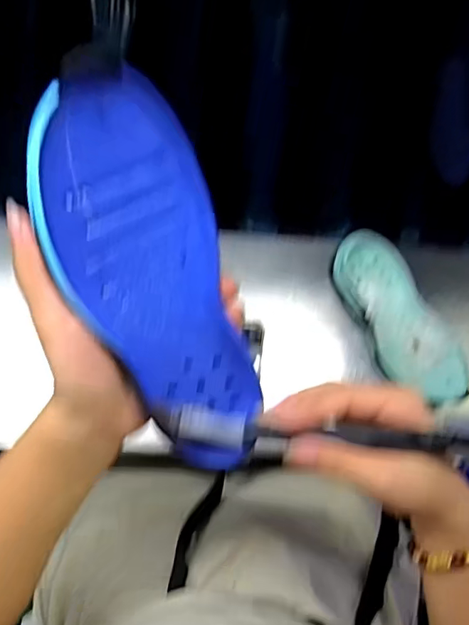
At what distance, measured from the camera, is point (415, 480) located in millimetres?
257

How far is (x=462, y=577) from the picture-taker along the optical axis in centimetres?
29.2

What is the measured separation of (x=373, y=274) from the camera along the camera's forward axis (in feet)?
1.852

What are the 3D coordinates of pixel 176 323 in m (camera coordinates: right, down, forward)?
(-0.031, 0.010, 0.290)

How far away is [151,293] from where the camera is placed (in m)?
0.285

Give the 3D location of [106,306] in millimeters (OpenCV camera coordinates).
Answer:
(-64, 1, 276)

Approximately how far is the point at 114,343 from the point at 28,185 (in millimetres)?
79

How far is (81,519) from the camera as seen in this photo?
494 mm

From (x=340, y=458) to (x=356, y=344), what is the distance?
0.980 ft

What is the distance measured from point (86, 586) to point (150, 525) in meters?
0.077

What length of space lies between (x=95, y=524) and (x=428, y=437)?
36.7 cm

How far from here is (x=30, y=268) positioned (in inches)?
10.24

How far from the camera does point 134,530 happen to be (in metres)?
0.469

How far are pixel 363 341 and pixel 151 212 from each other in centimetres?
33.2

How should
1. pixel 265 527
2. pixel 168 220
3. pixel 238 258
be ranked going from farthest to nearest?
pixel 238 258 > pixel 265 527 > pixel 168 220

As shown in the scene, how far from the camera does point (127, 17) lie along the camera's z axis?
77.4 cm

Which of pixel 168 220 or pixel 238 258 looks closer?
pixel 168 220

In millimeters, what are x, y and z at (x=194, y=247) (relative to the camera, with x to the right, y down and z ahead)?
(-19, -29, 286)

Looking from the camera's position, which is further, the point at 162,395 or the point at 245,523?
the point at 245,523

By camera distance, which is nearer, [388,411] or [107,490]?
[388,411]

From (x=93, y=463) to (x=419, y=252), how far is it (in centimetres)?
48.7

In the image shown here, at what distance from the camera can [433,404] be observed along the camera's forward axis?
0.526m

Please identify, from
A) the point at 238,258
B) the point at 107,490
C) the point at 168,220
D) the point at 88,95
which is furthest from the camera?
the point at 238,258
